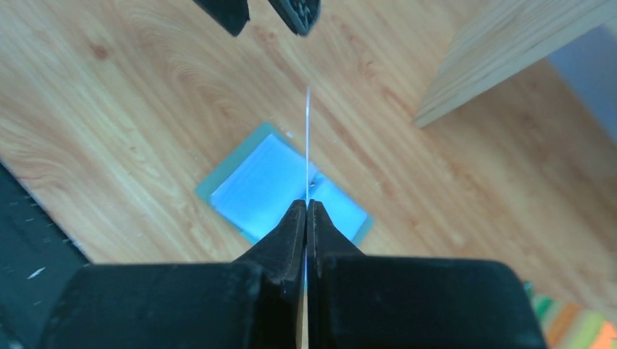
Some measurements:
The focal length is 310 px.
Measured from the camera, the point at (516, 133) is 47.0 centimetres away.
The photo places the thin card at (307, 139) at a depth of 34.1 centimetres.
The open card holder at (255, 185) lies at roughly 30.1 centimetres from the camera.
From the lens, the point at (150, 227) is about 27.0 centimetres away.
